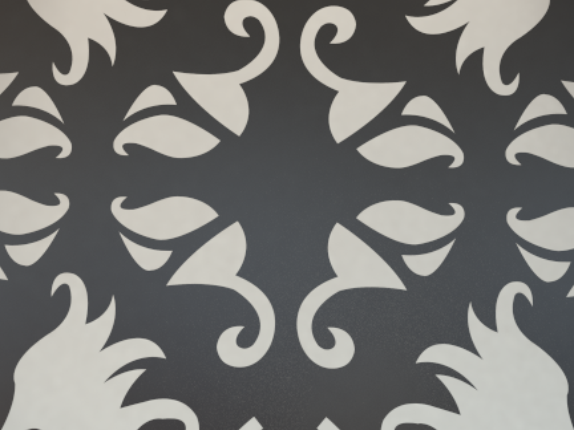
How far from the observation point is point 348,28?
3.40 metres

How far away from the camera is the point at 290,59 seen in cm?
338

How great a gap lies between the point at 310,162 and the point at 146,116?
1.58 feet

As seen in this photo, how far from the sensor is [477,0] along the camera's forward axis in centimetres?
344

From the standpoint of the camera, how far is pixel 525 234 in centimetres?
334

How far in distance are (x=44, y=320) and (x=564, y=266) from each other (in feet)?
4.76

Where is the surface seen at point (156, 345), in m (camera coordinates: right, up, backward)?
(-0.36, -0.36, -3.24)

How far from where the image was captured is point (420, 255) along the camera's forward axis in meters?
3.32

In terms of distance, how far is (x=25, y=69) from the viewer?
3.33 metres

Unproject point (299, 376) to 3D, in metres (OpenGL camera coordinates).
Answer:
(0.03, -0.44, -3.25)

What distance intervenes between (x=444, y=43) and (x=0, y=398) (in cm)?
160

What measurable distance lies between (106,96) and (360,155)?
742mm

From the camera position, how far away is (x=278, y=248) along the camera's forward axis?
10.8 ft

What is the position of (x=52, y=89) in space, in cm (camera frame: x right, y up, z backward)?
(-67, 36, -333)

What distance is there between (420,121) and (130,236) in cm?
88

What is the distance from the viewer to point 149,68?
3355 millimetres

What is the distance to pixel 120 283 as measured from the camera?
326 cm

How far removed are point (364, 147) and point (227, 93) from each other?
0.42m
